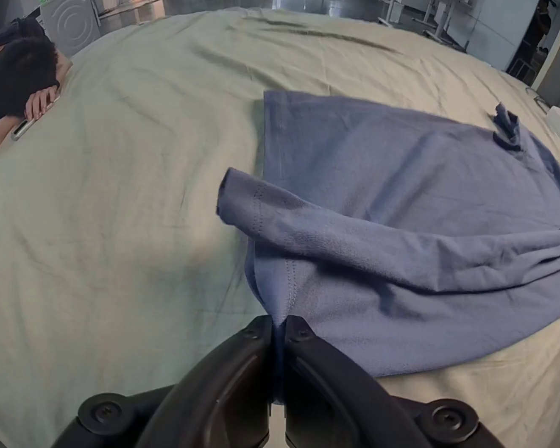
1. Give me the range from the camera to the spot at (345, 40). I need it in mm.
442
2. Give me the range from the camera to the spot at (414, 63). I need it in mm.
412
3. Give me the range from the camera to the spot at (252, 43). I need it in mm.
403
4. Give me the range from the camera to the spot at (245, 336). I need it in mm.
86
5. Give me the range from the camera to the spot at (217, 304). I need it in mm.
169
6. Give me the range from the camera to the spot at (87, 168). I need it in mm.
231
